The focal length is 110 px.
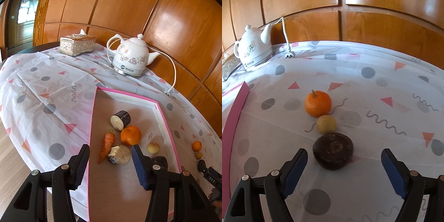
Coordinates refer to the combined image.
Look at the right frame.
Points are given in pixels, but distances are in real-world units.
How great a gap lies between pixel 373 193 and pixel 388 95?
0.547 feet

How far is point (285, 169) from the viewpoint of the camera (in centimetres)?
7.4

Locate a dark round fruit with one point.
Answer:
[333,151]

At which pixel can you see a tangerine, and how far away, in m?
(317, 103), 0.151 m

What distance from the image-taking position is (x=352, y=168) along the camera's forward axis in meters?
0.118

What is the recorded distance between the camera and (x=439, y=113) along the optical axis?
15.8 cm

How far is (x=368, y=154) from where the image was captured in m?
0.128

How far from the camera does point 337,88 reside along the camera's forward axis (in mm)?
214

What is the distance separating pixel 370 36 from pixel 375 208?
40.8cm

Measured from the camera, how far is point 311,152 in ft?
0.442

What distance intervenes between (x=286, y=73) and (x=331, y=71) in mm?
116

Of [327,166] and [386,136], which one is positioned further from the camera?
[386,136]

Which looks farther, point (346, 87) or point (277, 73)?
point (277, 73)

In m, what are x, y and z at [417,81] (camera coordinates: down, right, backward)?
(-0.071, 0.189, -0.201)

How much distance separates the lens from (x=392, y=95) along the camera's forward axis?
196mm

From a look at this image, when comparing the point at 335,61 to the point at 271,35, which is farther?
the point at 271,35

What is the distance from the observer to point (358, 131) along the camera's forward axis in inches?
6.00

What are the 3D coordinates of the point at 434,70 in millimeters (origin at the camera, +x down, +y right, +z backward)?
(-137, 317, -240)

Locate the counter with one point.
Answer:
(383, 118)

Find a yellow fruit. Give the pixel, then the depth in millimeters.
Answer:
(326, 123), 141 millimeters

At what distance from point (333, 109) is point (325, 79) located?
0.084 metres
